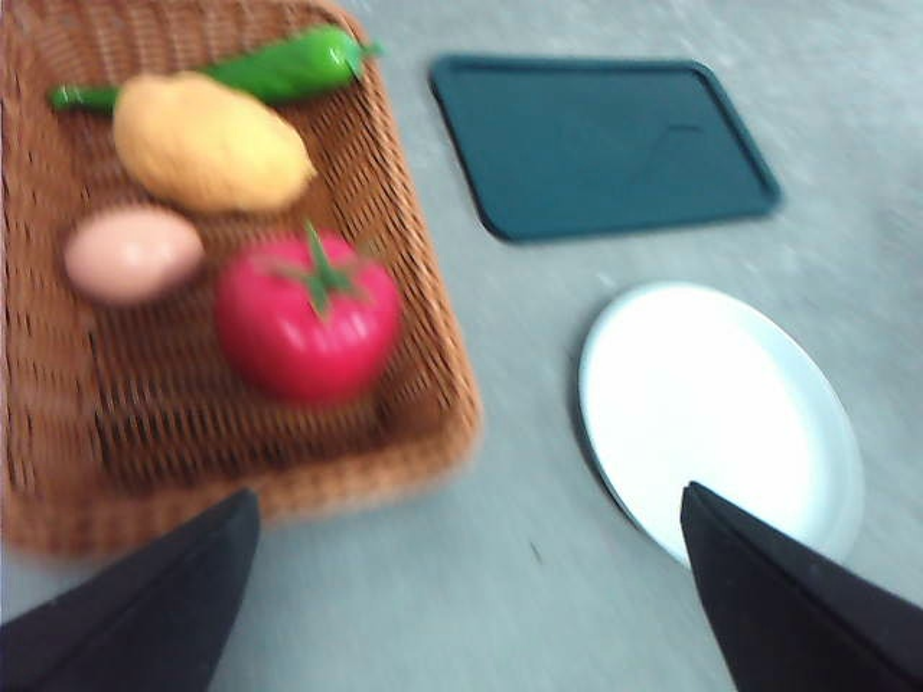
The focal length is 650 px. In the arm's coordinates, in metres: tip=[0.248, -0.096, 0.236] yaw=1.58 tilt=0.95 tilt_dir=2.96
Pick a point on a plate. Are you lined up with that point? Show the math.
Plate: pixel (700, 392)
Where the gripper would land if lowered straight down: (354, 660)
Error right in the image ≈ 0.206 m
Error up in the image ≈ 0.162 m
Image right, in the arm's axes = (cos(yaw), sin(yaw)) = (cos(1.58), sin(1.58)) = (-0.009, 1.000)
Image up, in the arm's axes = (-sin(yaw), cos(yaw)) = (-1.000, -0.009)
Move = error right · image right + error up · image up = 0.206 · (-0.009, 1.000) + 0.162 · (-1.000, -0.009) = (-0.164, 0.205) m
New position = tip + move = (0.248, -0.096) + (-0.164, 0.205) = (0.084, 0.109) m
Length of the move = √((-0.164)² + 0.205²) = 0.263 m
Lined up (within 0.02 m)? 0.263 ≥ 0.02, so no
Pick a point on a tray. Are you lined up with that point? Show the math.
Tray: pixel (574, 147)
Where the gripper would land if lowered straight down: (354, 660)
Error right in the image ≈ 0.129 m
Error up in the image ≈ 0.353 m
Image right, in the arm's axes = (cos(yaw), sin(yaw)) = (cos(1.58), sin(1.58)) = (-0.009, 1.000)
Image up, in the arm's axes = (-sin(yaw), cos(yaw)) = (-1.000, -0.009)
Move = error right · image right + error up · image up = 0.129 · (-0.009, 1.000) + 0.353 · (-1.000, -0.009) = (-0.354, 0.126) m
New position = tip + move = (0.248, -0.096) + (-0.354, 0.126) = (-0.106, 0.030) m
Length of the move = √((-0.354)² + 0.126²) = 0.376 m
Lined up (within 0.02 m)? 0.376 ≥ 0.02, so no
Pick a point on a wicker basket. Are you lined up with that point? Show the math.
Wicker basket: pixel (133, 428)
Where the gripper would land if lowered straight down: (354, 660)
Error right in the image ≈ -0.113 m
Error up in the image ≈ 0.092 m
Image right, in the arm's axes = (cos(yaw), sin(yaw)) = (cos(1.58), sin(1.58)) = (-0.009, 1.000)
Image up, in the arm's axes = (-sin(yaw), cos(yaw)) = (-1.000, -0.009)
Move = error right · image right + error up · image up = -0.113 · (-0.009, 1.000) + 0.092 · (-1.000, -0.009) = (-0.091, -0.114) m
New position = tip + move = (0.248, -0.096) + (-0.091, -0.114) = (0.157, -0.210) m
Length of the move = √((-0.091)² + (-0.114)²) = 0.146 m
Lined up (within 0.02 m)? 0.146 ≥ 0.02, so no
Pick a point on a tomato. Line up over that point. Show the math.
Tomato: pixel (306, 310)
Where the gripper would land if lowered straight down: (354, 660)
Error right in the image ≈ -0.042 m
Error up in the image ≈ 0.122 m
Image right, in the arm's axes = (cos(yaw), sin(yaw)) = (cos(1.58), sin(1.58)) = (-0.009, 1.000)
Image up, in the arm's axes = (-sin(yaw), cos(yaw)) = (-1.000, -0.009)
Move = error right · image right + error up · image up = -0.042 · (-0.009, 1.000) + 0.122 · (-1.000, -0.009) = (-0.122, -0.043) m
New position = tip + move = (0.248, -0.096) + (-0.122, -0.043) = (0.126, -0.139) m
Length of the move = √((-0.122)² + (-0.043)²) = 0.129 m
Lined up to begin with (within 0.02 m)? 0.129 ≥ 0.02, so no
